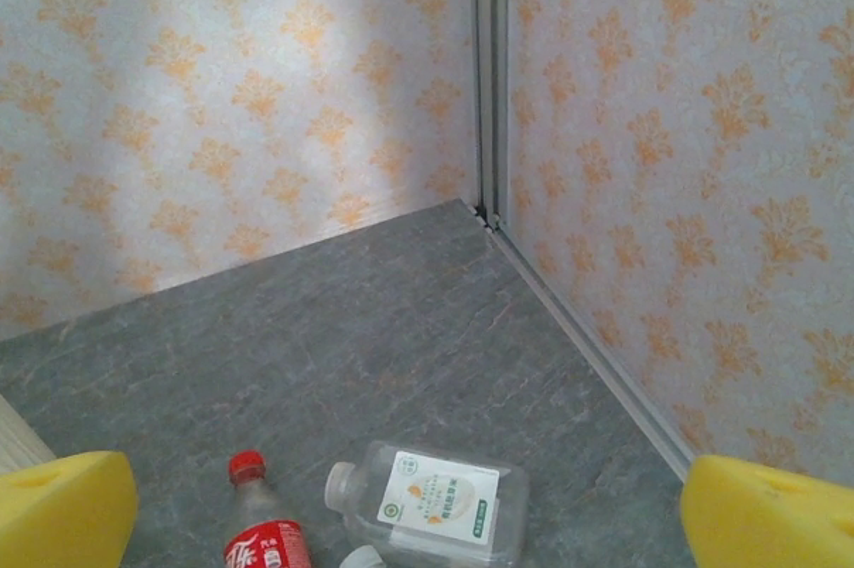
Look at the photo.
planar fingertip move to the red-capped bottle at pixel column 267, row 560	10 centimetres to the left, 29 centimetres down
fingertip advance needed to reach the red-capped bottle at pixel column 267, row 560	20 centimetres
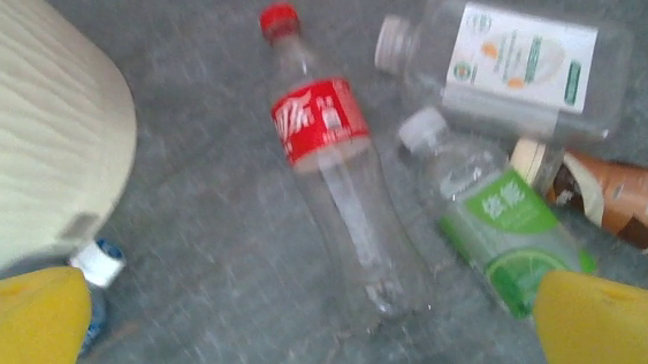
fingertip advance needed to reach the square white-labelled bottle at pixel column 519, row 68	21 centimetres
